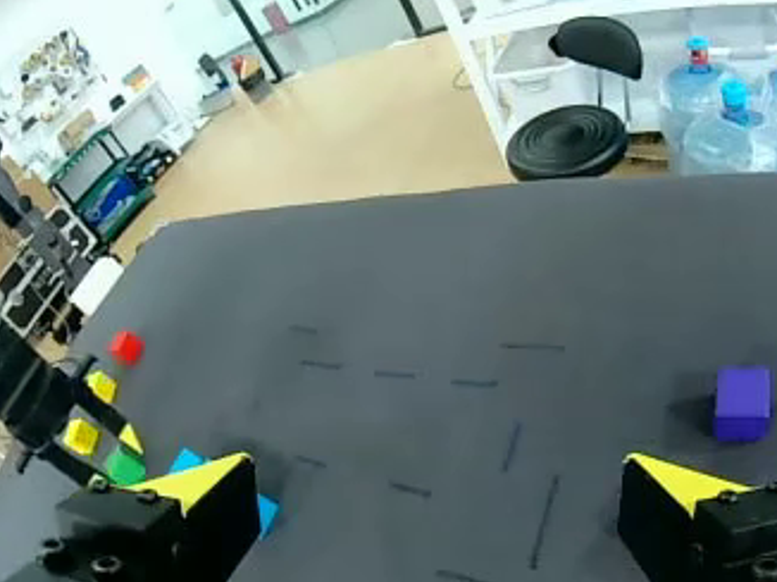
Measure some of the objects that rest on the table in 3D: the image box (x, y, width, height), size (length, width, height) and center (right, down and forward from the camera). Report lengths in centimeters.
- purple cube: [713, 367, 59, 74]; [3.1, 3.1, 2.9]; [18.8, 6.6, 21.7] cm

